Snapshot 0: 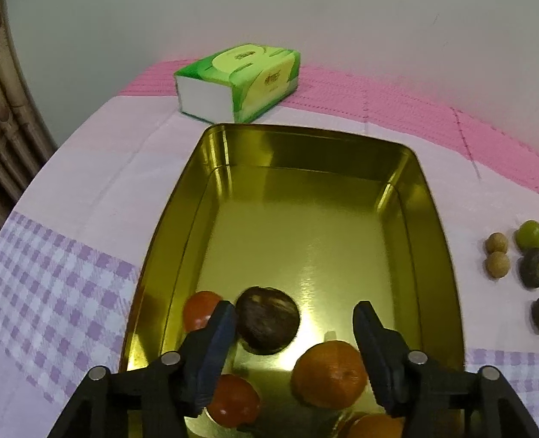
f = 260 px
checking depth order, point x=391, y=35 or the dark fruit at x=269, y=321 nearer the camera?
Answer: dark fruit at x=269, y=321
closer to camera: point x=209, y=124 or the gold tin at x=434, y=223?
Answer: gold tin at x=434, y=223
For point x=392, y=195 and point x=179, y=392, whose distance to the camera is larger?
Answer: point x=392, y=195
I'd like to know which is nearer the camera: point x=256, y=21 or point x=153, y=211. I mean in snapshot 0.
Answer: point x=153, y=211
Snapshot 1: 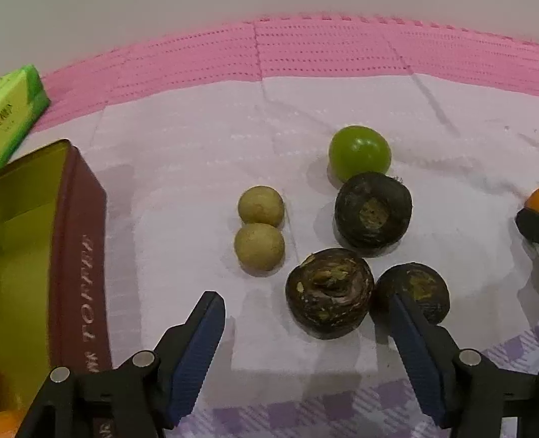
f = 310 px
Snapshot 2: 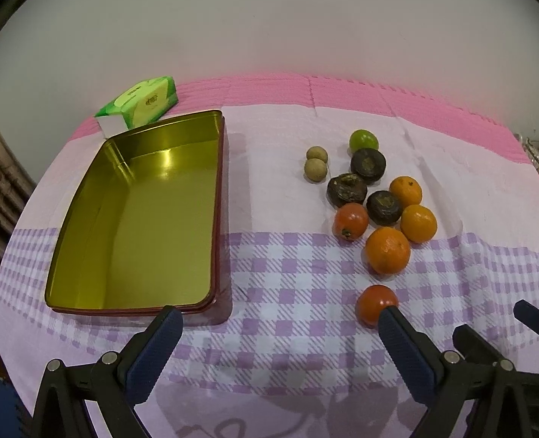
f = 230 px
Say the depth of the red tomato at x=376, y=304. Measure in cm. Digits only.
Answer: 14.5
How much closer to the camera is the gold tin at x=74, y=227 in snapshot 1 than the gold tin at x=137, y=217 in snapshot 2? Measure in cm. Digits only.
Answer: 8.8
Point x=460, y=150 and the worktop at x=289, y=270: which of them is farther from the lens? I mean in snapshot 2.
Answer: point x=460, y=150
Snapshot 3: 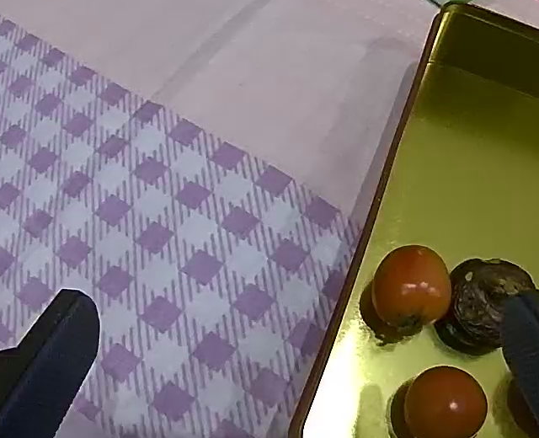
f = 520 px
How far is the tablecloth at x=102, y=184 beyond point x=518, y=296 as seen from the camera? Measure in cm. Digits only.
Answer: 13.3
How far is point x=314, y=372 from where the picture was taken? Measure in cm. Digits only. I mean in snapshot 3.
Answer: 15.5
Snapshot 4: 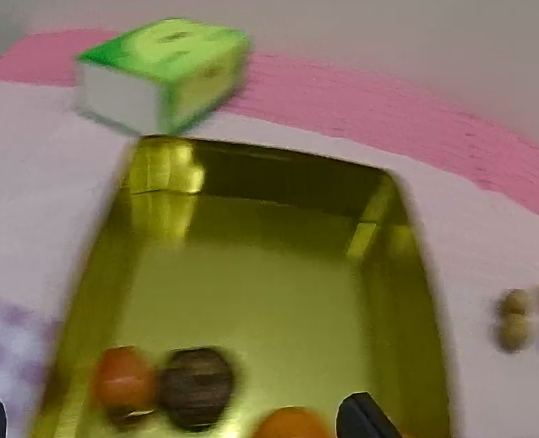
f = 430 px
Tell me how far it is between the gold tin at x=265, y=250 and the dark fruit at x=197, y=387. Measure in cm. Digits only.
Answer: 11.1
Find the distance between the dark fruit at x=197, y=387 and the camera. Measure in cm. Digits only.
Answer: 17.4
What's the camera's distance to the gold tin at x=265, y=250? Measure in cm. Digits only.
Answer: 26.7
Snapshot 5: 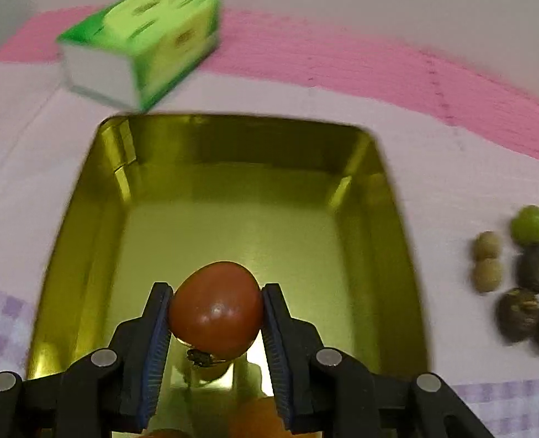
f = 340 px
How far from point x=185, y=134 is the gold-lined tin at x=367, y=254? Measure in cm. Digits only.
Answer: 13.8
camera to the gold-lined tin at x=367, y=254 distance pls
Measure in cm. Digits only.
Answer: 21.1
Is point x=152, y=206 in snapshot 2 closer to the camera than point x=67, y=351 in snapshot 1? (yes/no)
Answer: no
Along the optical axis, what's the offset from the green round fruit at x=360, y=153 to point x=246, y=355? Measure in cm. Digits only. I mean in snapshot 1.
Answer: -2.6
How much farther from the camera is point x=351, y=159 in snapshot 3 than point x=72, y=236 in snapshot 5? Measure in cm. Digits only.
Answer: 9.4
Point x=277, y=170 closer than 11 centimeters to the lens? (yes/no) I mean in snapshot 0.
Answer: no
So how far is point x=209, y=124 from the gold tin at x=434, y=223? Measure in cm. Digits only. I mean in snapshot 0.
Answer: 25.1
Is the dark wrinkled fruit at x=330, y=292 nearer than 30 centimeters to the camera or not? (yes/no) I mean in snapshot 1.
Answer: yes
